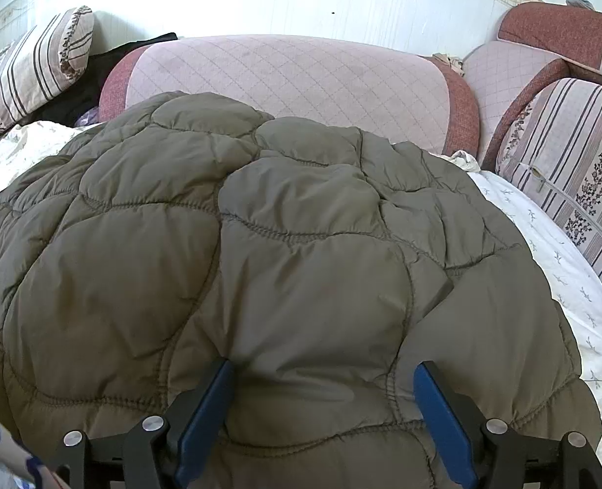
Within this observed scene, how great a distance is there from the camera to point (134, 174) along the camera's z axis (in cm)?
14.7

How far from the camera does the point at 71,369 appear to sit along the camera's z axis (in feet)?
0.278

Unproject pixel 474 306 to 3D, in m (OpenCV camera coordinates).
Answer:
(0.081, 0.028, 0.123)

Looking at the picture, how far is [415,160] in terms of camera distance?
259mm

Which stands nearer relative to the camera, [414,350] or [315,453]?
[315,453]

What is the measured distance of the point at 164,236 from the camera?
0.414 ft

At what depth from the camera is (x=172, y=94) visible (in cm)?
25.5

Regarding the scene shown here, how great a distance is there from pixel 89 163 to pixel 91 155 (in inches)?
0.54

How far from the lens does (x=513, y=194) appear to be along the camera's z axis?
1.490 feet

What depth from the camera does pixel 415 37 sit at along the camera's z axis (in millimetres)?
645

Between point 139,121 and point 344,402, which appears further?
point 139,121

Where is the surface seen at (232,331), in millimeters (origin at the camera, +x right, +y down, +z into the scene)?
(-28, 35, 116)

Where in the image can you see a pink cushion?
(279, 77)

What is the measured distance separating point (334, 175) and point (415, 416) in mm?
144

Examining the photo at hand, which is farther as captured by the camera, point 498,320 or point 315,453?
point 498,320

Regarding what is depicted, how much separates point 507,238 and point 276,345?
0.568ft

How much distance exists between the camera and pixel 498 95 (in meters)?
0.510

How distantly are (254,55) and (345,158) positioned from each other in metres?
0.396
